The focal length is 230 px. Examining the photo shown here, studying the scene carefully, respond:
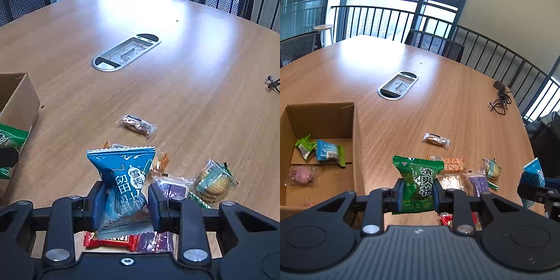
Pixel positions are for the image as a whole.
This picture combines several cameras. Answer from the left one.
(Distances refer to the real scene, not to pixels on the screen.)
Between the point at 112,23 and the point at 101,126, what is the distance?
1.634 ft

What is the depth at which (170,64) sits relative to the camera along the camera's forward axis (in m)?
0.58

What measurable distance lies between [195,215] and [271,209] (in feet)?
1.09

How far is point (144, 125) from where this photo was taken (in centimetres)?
41.8

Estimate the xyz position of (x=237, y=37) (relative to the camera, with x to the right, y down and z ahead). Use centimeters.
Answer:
(35.1, -35.9, 72.9)

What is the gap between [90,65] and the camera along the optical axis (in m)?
0.57

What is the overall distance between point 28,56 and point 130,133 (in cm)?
42.6

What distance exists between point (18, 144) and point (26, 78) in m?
0.20

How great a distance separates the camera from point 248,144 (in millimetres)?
423

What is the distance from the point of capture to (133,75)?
21.44 inches

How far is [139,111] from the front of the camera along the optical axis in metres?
0.47

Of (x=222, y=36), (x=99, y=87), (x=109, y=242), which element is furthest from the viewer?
(x=222, y=36)

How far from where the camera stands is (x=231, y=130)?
44.5cm

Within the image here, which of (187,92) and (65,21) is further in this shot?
(65,21)

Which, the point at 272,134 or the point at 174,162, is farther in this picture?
the point at 272,134

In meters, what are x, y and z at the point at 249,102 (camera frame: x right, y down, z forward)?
(0.257, -0.084, 0.502)

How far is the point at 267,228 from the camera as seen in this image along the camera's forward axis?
72 mm
